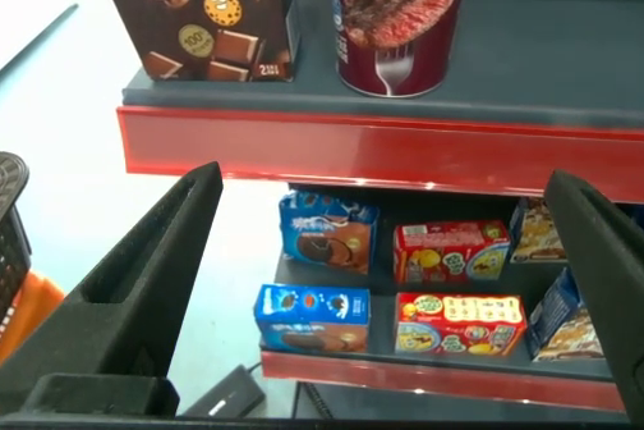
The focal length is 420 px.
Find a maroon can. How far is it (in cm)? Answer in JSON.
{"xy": [396, 5], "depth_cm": 19.4}
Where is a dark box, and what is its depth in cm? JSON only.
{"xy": [210, 18], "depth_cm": 21.5}
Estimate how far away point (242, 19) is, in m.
0.215
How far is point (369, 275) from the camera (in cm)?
61.7
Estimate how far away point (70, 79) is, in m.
1.807
